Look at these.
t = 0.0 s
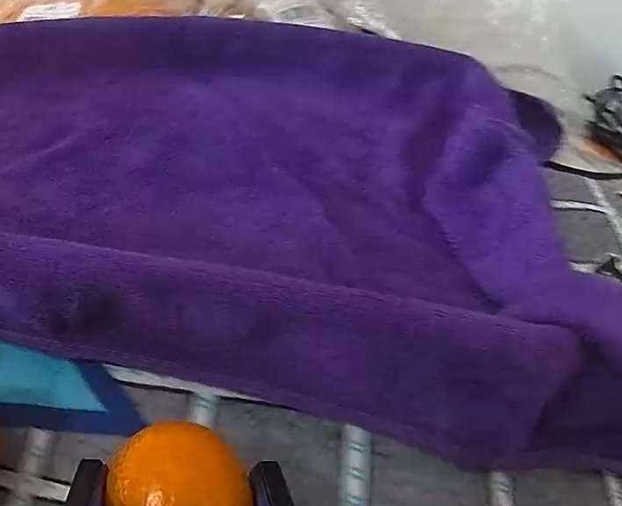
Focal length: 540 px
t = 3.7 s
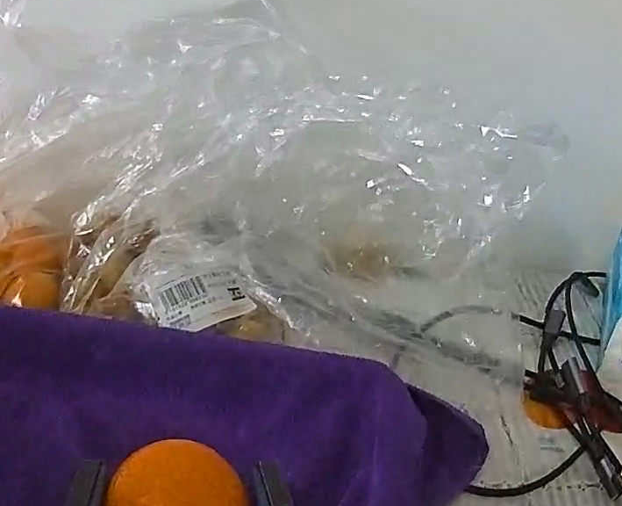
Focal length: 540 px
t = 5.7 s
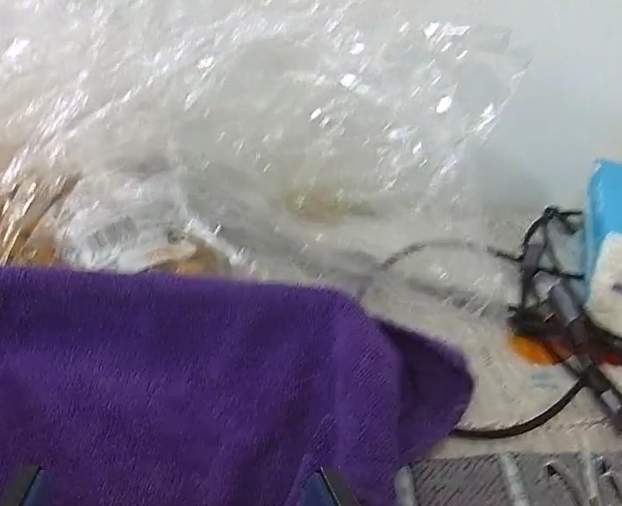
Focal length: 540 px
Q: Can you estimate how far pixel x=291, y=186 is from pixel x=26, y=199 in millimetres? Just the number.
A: 137
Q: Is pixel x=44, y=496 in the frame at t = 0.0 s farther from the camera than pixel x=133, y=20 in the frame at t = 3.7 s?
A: no
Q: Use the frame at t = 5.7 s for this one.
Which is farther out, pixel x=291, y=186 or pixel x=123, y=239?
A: pixel x=291, y=186
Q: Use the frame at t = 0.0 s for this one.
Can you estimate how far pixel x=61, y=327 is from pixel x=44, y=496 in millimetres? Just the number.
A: 49
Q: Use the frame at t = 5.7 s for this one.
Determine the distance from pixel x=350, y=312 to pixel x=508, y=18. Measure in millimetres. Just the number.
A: 257
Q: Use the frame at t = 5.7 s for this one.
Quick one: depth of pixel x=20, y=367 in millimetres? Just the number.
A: 193
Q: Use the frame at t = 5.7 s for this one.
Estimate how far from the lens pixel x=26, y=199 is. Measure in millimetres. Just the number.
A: 243
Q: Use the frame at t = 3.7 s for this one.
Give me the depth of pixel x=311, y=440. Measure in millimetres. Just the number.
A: 227
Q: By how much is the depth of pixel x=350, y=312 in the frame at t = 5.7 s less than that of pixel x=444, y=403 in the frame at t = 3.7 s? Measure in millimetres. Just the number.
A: 34
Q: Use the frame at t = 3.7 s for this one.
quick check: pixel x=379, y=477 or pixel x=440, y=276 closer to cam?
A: pixel x=379, y=477
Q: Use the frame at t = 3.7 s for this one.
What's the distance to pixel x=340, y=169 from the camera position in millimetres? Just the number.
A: 292
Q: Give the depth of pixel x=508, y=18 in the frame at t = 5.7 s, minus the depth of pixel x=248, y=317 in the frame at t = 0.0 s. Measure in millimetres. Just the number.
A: 198
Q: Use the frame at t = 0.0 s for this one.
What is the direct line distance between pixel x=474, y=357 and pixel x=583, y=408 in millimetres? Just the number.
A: 39
